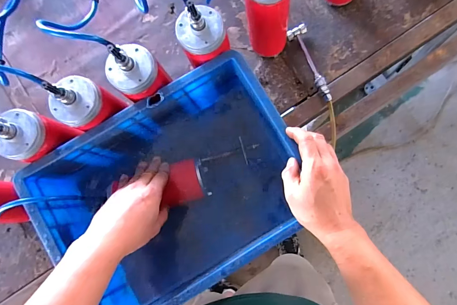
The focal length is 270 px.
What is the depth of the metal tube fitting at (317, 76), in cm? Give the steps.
Endpoints: (299, 24), (327, 102)
Actual size ≈ 17.1 cm
Size in the image = √((327 − 299)² + (102 − 24)²) = 83 px
Depth = focal length × actual size ÷ size in the image = 270 × 17.1 ÷ 83 = 55.6 cm
